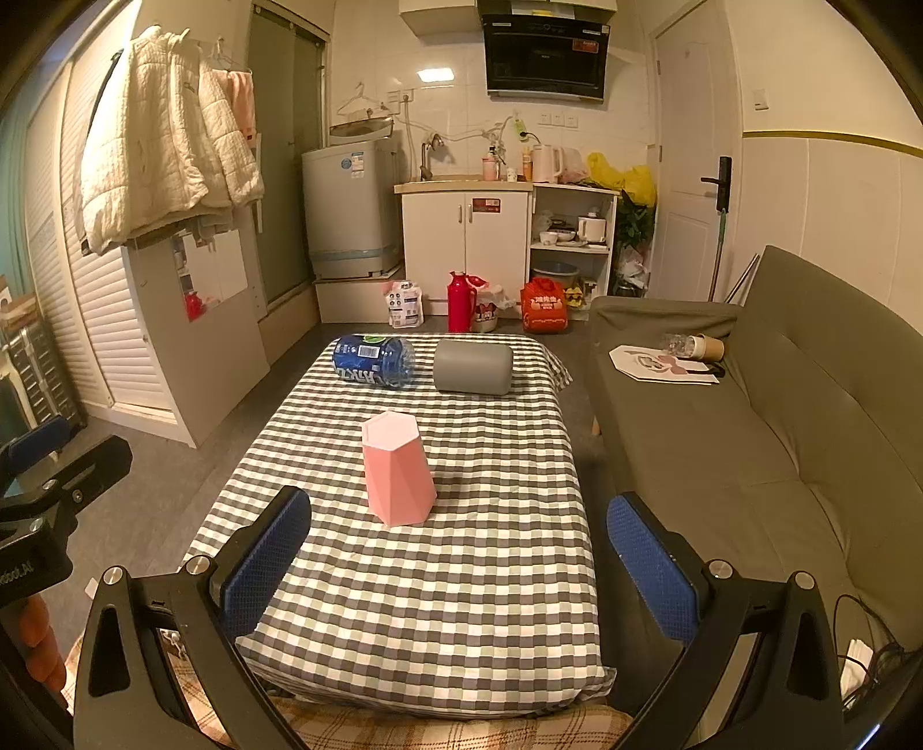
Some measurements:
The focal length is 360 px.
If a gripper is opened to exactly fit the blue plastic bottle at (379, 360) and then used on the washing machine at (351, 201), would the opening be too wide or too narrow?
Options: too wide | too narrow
too narrow
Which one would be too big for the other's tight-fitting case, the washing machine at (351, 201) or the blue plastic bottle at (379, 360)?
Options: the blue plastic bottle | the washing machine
the washing machine
